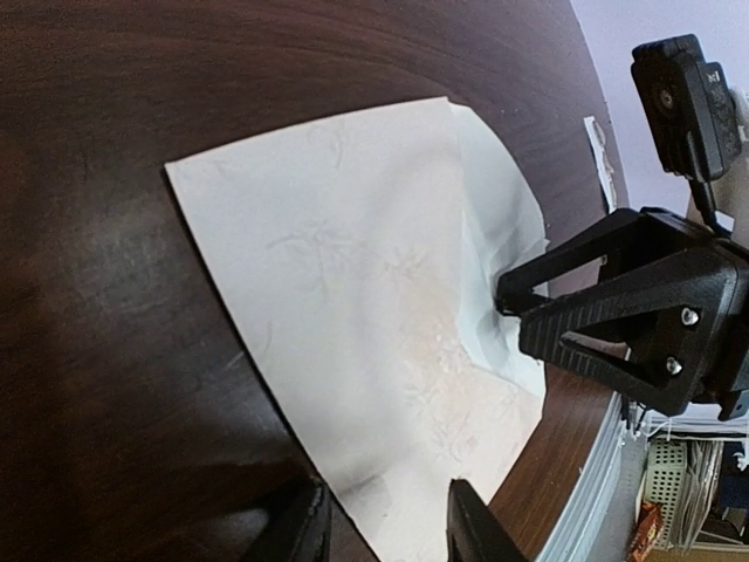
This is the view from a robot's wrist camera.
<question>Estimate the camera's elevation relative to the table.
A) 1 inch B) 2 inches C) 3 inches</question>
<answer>C</answer>
